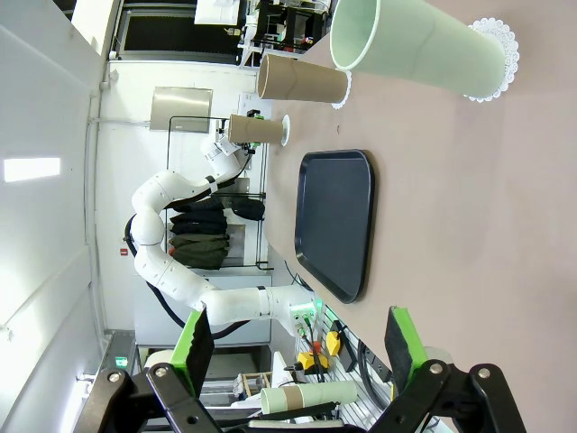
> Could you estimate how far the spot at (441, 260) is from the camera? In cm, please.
35.0cm.
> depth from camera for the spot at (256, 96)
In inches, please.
161.9in.
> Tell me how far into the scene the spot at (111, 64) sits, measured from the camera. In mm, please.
3567mm.
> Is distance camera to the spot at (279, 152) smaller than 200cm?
Yes.
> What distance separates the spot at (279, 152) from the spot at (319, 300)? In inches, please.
19.4in.
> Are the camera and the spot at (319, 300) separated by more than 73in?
No.
